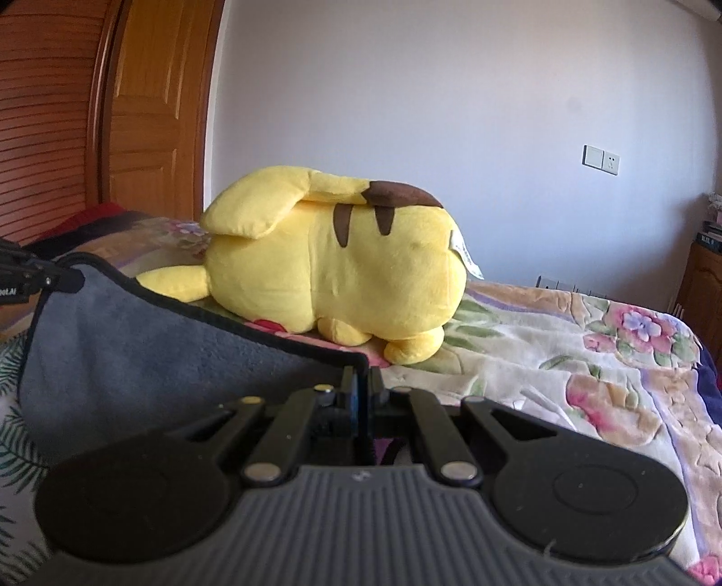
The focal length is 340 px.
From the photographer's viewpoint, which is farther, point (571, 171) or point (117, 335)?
point (571, 171)

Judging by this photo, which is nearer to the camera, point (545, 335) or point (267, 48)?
point (545, 335)

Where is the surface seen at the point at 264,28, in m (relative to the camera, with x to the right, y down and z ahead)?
(-0.524, -1.420, 1.284)

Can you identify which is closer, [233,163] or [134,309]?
[134,309]

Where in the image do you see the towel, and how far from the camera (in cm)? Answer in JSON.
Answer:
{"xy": [149, 356], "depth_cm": 16.8}

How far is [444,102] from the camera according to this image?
1199 mm

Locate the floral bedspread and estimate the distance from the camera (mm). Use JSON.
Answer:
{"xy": [587, 352], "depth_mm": 467}

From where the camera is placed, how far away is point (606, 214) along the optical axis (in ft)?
3.631

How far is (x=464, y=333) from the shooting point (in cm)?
49.6

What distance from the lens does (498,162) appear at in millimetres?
1215

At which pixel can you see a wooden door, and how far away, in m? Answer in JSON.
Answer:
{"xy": [154, 117], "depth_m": 1.205}

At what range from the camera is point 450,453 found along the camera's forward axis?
0.200 feet

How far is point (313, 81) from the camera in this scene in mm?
1337

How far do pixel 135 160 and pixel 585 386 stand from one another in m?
1.768

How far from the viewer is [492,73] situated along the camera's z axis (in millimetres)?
1081

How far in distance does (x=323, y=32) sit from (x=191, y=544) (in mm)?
1768

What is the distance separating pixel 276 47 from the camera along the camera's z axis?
1316 millimetres

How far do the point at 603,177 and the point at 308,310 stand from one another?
1.343 metres

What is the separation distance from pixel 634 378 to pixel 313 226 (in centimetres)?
55.5

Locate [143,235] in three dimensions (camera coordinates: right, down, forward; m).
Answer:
(-0.538, -0.150, 0.681)
